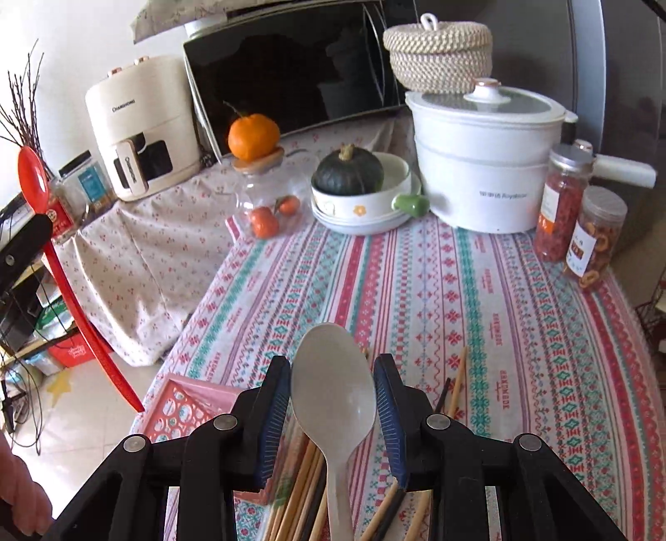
**Starting from the centre of the picture, which direction leads away from the striped patterned cloth located at (558, 361), right or left?**
left

**A person stands in front of the camera, facing it. Which of their hands, right or left, is farther from the striped patterned cloth located at (558, 361)?**
right

